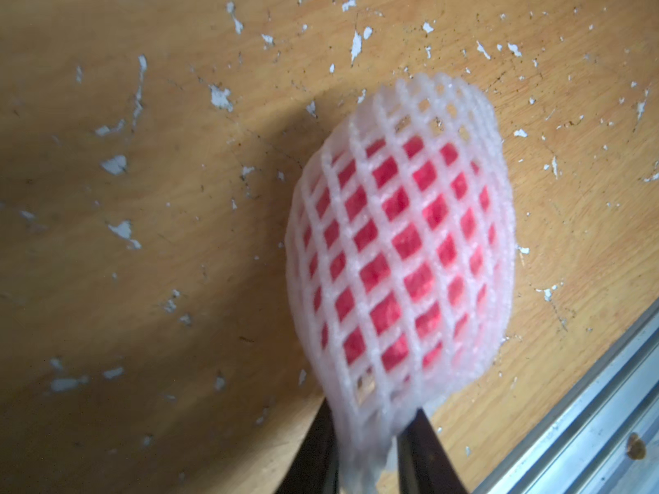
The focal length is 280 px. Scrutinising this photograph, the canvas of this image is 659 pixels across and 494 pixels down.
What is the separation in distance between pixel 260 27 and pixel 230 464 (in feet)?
0.63

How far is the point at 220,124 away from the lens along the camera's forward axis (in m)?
0.14

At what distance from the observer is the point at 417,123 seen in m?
0.08

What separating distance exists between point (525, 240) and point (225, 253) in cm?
17.2

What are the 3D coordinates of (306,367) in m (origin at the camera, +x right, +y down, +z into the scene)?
(-0.010, 0.055, 0.137)

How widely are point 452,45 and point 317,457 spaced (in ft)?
0.64

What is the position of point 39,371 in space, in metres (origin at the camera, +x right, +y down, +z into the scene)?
(-0.110, 0.045, 0.122)

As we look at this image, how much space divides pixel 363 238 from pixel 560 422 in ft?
0.64

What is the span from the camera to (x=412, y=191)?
0.236 feet

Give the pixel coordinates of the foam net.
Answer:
[400, 257]

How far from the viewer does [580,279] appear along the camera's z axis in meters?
0.17

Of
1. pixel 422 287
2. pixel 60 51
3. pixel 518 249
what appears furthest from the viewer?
pixel 518 249

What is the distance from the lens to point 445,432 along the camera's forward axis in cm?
14.8

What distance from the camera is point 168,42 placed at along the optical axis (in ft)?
0.43

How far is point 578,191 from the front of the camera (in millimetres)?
169

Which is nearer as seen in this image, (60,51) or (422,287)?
(422,287)

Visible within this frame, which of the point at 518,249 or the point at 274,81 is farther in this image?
the point at 518,249

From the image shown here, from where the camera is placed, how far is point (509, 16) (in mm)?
163
